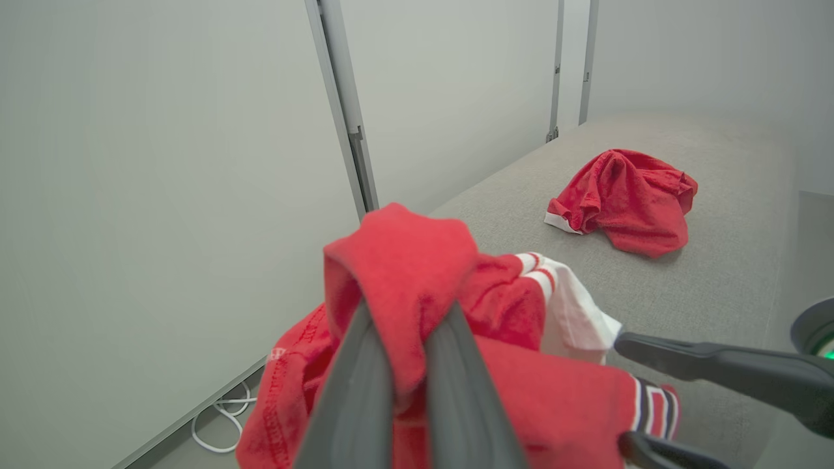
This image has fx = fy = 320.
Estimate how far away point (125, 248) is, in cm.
49.6
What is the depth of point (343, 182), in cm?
77.2
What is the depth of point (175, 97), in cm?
49.5
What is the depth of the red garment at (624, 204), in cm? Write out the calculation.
True size ≈ 13.7 cm
Endpoints: (611, 241), (642, 153)
Size in the image = √((642 - 611)² + (241 - 153)²) = 93 px
Depth = focal length × true size / size in the image = 320 × 13.7 / 93 = 47.1 cm
